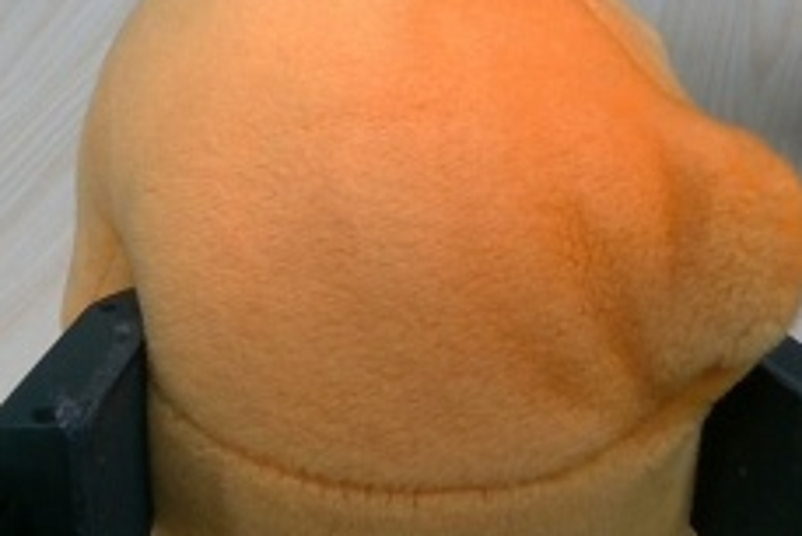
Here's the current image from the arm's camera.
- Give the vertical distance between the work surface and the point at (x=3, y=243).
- About 0.0 inches
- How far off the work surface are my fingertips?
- About 3.3 inches
